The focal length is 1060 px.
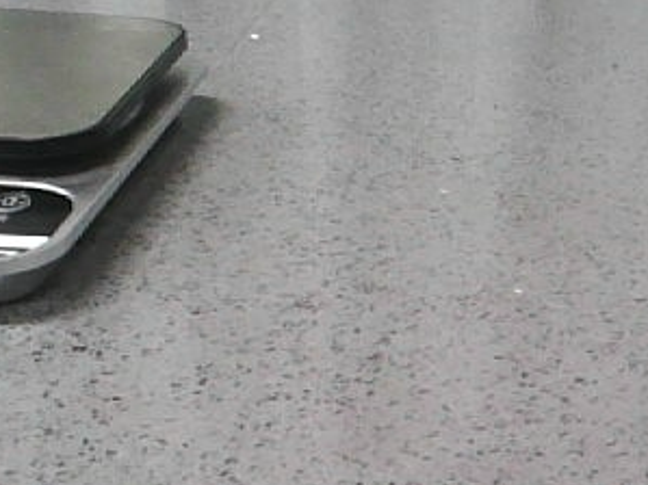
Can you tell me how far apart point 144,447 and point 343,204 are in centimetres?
15.9

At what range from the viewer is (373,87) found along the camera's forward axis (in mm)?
533

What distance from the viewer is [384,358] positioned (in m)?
0.308

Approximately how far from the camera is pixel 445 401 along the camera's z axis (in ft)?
0.945

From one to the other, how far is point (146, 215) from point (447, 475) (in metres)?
0.175

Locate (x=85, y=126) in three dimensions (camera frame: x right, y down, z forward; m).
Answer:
(-0.082, -0.040, 0.389)

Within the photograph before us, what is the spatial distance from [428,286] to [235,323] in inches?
2.58

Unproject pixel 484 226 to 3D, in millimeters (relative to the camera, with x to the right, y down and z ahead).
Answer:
(59, -6, 391)

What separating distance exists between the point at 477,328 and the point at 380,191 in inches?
4.22

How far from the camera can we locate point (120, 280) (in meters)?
0.347

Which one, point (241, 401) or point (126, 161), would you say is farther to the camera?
point (126, 161)

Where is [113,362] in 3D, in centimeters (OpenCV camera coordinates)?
(-5.8, 3.4, 30.5)

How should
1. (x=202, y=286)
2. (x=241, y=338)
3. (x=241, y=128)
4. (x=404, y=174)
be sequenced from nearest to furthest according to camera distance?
(x=241, y=338) < (x=202, y=286) < (x=404, y=174) < (x=241, y=128)

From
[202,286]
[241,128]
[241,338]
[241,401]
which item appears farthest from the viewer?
[241,128]

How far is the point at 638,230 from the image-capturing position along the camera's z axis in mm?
390

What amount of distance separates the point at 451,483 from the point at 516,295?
101 millimetres

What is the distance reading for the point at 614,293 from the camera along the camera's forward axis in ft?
1.134

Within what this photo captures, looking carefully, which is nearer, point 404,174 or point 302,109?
point 404,174

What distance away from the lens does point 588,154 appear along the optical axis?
1.509ft

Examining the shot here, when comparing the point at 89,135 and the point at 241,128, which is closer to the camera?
the point at 89,135

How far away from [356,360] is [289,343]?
0.021m

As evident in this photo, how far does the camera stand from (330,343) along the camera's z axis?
0.315 meters

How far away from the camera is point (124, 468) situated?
26.3cm
